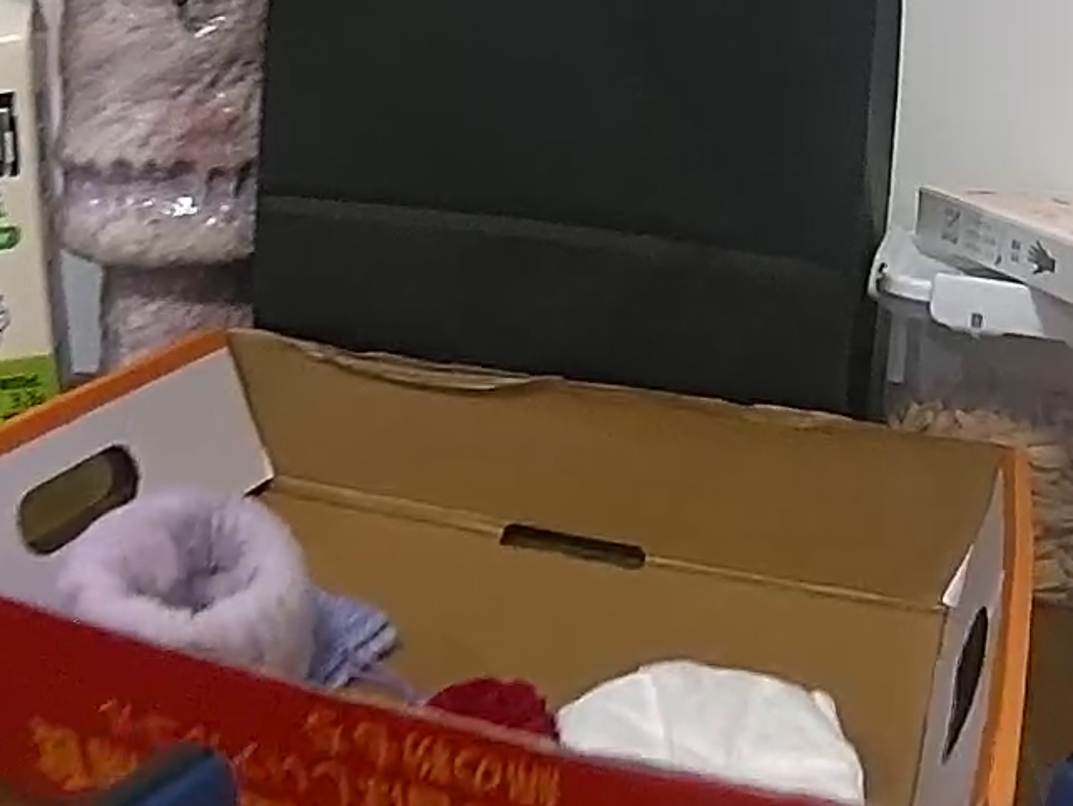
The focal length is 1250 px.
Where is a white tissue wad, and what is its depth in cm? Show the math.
Position in the image: (719, 724)
Endpoints: (579, 695), (855, 751)
Span in pixels = sqrt((855 - 579)^2 + (751 - 695)^2) = 282 px
Physical span: about 7.6 cm
Distance from the camera = focal length * physical span / span in pixels = 1250 * 7.6 / 282 = 33.7 cm
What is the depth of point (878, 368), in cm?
45.5
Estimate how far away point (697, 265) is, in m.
0.450
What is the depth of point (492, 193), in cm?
46.9
